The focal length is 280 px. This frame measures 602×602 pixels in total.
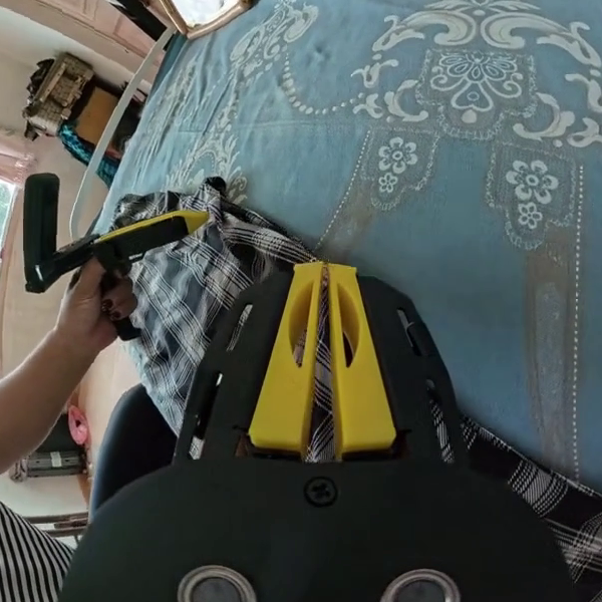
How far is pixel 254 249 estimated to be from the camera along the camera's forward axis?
23.2 centimetres

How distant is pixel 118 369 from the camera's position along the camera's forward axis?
1617 millimetres

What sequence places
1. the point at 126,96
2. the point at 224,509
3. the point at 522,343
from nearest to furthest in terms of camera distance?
the point at 224,509 < the point at 522,343 < the point at 126,96

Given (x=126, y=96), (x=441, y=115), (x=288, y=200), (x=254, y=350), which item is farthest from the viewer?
(x=126, y=96)

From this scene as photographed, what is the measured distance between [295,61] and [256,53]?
0.118 metres

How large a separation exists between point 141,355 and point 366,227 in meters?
0.318

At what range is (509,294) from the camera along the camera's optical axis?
0.126 m

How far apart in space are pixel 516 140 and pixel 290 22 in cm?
37.4

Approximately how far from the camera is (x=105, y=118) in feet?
4.209

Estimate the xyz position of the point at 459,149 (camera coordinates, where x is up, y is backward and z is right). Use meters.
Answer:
(0.097, -0.147, 0.102)

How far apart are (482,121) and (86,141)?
2.038 metres

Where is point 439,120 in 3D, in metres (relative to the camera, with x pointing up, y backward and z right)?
(0.125, -0.156, 0.097)

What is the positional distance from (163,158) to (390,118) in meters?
0.429

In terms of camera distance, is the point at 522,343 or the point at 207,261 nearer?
the point at 522,343

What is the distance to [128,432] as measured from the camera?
1.029 ft

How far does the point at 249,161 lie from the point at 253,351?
258mm

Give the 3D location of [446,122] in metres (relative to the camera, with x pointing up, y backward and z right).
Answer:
(0.122, -0.153, 0.100)

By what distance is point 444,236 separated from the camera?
15.1 cm

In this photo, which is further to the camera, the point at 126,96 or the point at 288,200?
the point at 126,96

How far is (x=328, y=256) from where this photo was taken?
0.200 m

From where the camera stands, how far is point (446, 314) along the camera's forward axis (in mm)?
147

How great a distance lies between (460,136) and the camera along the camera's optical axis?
14.7cm

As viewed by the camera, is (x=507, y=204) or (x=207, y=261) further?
(x=207, y=261)
